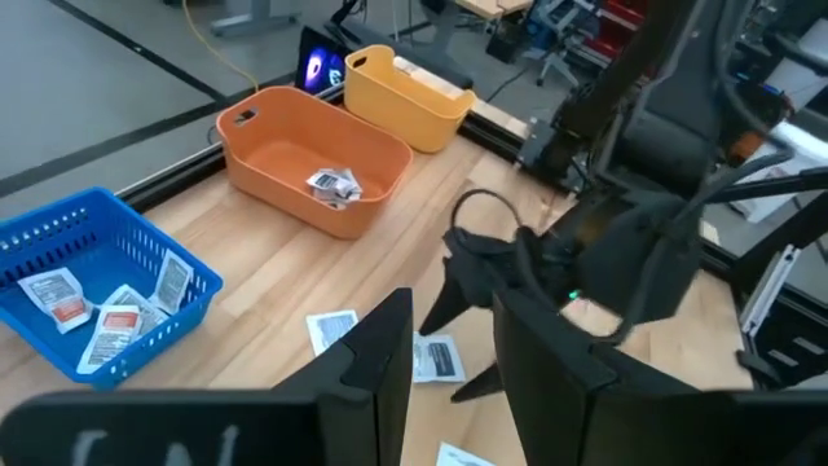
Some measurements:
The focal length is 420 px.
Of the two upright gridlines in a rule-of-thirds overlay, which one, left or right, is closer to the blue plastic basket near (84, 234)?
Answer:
left
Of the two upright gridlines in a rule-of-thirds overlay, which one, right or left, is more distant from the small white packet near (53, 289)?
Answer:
right
